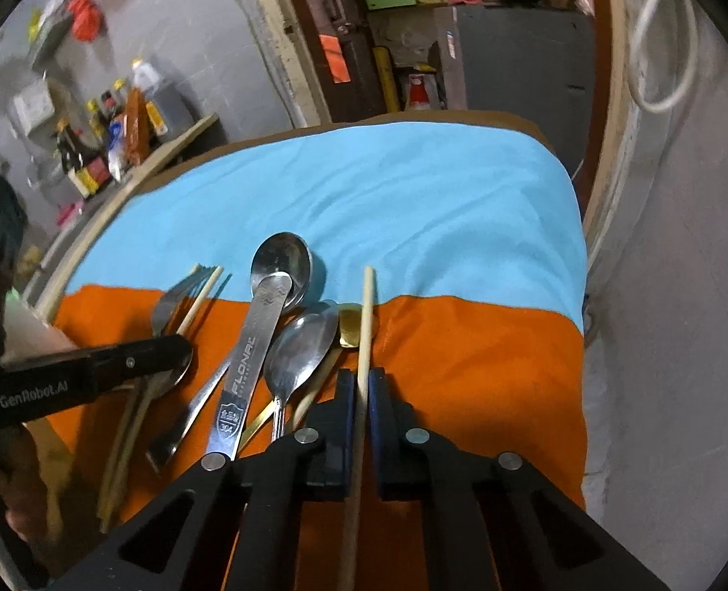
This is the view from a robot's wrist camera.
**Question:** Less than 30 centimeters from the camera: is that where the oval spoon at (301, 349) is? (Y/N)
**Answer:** Y

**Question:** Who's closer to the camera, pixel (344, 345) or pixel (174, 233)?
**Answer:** Pixel (344, 345)

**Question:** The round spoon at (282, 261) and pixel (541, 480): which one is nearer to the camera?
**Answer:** Pixel (541, 480)

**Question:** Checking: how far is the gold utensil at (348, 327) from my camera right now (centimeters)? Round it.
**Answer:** 14 centimeters

